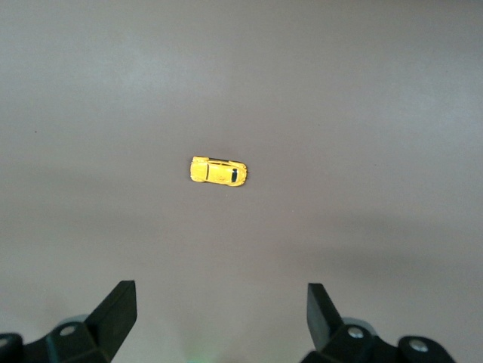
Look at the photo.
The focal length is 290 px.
how far should the hand go to the side and up or down to be in front of the yellow beetle car near 218,172
[m]
0.031 meters to the left, then 0.035 meters up
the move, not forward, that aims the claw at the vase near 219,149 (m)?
I can't spot any vase.
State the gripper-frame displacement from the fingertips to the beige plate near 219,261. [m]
There isn't a beige plate in this view.
